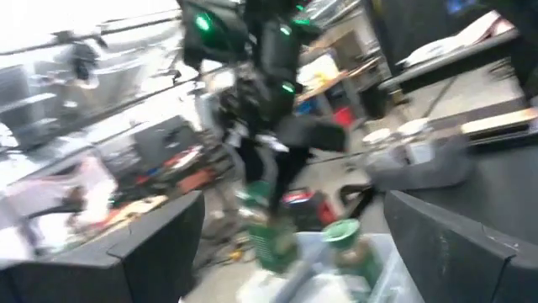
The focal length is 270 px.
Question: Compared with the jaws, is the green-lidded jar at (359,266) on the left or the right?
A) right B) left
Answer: A

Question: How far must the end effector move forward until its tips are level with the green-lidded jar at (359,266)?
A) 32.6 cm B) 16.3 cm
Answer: B

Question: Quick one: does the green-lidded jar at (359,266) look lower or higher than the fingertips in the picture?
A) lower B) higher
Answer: A

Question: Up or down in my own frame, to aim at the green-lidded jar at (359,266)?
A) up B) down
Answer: B

